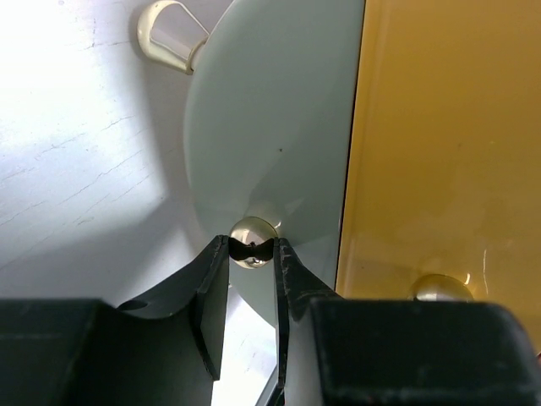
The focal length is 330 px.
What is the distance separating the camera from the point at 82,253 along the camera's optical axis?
137 millimetres

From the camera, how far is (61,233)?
12.6 cm

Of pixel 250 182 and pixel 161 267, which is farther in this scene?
pixel 161 267

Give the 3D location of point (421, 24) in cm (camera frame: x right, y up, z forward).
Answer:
(3.8, 4.4, 8.0)

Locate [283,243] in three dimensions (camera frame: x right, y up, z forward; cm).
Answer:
(0.8, -1.5, 13.2)

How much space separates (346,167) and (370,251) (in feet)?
0.11

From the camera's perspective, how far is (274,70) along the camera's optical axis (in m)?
0.10

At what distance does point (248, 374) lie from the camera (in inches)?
14.56

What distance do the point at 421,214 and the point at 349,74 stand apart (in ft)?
0.16

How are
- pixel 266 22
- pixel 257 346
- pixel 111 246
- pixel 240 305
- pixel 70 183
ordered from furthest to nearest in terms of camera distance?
1. pixel 257 346
2. pixel 240 305
3. pixel 111 246
4. pixel 70 183
5. pixel 266 22

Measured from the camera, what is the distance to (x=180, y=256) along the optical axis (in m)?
0.20

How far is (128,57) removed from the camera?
13.4cm

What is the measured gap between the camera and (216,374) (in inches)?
4.46

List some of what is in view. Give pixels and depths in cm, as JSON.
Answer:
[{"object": "orange drawer", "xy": [448, 144], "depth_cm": 9.0}, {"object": "pale grey-green drawer", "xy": [270, 127], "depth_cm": 11.6}]

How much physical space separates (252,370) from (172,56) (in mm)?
353

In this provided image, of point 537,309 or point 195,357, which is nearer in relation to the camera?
point 195,357

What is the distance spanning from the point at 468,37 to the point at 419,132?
0.03m

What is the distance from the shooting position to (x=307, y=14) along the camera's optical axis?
93mm
